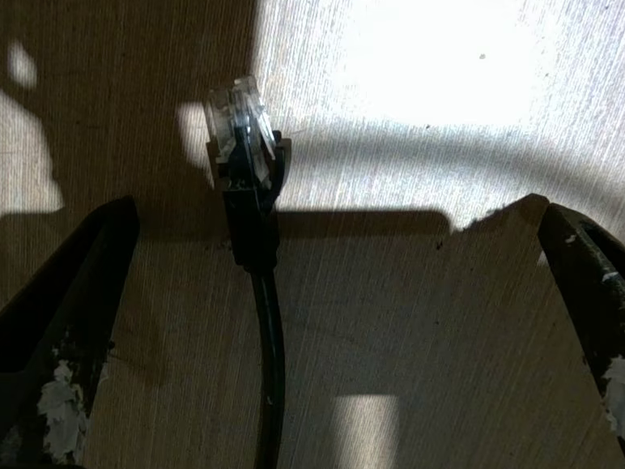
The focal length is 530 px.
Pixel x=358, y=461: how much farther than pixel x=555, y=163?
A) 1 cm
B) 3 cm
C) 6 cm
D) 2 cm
B
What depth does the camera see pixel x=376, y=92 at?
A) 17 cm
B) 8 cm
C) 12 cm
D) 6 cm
C
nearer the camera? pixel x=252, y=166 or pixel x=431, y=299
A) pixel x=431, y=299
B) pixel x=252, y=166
B
